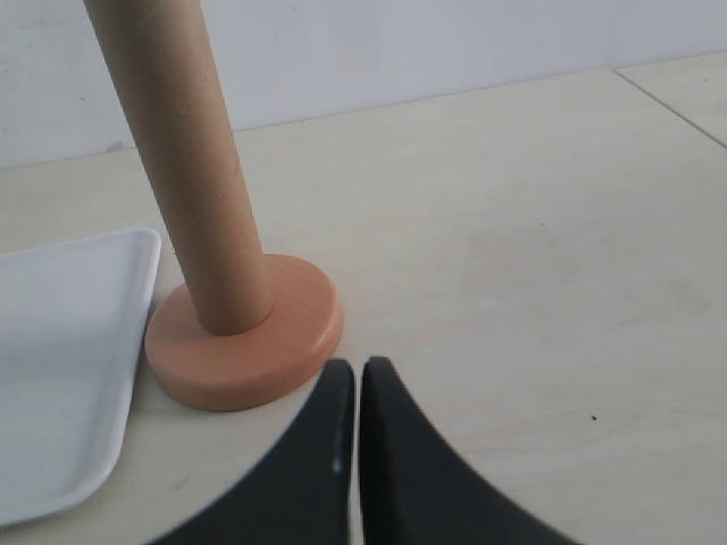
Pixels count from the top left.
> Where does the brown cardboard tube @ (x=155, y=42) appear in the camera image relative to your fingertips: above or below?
above
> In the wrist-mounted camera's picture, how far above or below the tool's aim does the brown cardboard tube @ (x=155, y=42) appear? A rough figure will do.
0.07 m up
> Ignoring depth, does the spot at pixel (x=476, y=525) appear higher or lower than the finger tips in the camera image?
lower
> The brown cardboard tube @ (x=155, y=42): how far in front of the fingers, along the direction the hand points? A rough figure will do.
0.16 m
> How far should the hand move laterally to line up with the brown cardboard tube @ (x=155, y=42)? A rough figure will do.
0.09 m to the left
